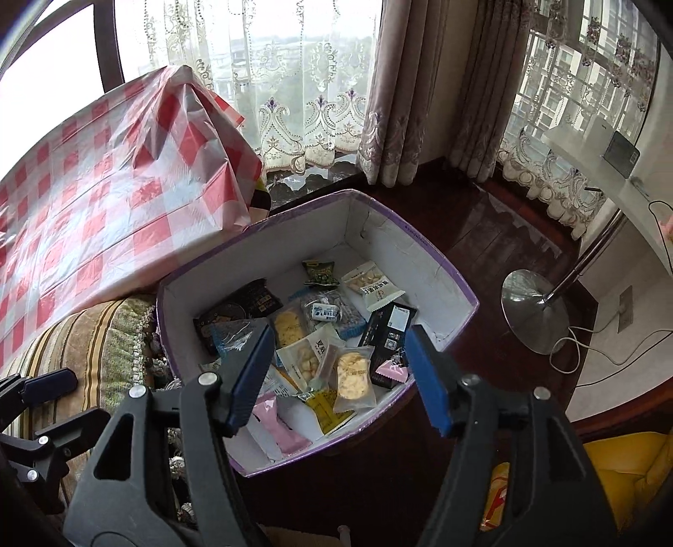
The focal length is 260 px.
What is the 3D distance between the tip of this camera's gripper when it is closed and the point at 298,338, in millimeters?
213

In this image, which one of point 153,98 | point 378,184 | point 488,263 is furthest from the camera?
point 378,184

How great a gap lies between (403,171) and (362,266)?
0.895m

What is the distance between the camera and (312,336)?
0.317 m

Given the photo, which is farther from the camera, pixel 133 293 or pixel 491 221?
pixel 491 221

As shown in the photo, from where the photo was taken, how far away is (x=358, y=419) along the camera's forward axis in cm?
25.5

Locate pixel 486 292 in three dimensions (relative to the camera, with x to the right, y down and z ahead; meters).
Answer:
(0.635, 0.134, 1.003)

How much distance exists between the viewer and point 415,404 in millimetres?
692

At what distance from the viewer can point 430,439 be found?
0.619 meters

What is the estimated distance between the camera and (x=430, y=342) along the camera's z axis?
0.101 m

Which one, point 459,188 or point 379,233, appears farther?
point 459,188

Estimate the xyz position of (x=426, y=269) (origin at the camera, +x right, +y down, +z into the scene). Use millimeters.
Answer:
(112, 9, 326)

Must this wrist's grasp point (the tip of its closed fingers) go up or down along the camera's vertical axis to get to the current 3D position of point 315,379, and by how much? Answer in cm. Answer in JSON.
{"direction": "down", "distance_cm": 10.5}

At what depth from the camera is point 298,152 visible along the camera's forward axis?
105.0 cm

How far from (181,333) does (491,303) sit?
1.085 m

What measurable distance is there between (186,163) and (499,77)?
1.371 m

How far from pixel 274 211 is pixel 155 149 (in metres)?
0.697

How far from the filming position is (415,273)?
0.347 metres

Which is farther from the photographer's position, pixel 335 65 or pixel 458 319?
pixel 335 65

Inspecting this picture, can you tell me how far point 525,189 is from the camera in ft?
4.089

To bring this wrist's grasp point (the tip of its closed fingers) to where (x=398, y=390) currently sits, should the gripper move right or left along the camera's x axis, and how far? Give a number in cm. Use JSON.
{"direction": "right", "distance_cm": 5.0}

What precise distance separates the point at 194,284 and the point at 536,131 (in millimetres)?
1632

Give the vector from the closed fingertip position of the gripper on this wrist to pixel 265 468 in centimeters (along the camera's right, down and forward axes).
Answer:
(-6.3, 13.2, 2.6)

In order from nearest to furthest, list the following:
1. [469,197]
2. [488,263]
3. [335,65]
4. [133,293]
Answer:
1. [133,293]
2. [335,65]
3. [488,263]
4. [469,197]

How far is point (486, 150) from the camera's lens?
1192 millimetres

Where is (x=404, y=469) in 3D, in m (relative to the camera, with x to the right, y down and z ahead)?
(0.186, 0.609, 0.561)

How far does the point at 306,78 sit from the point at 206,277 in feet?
2.920
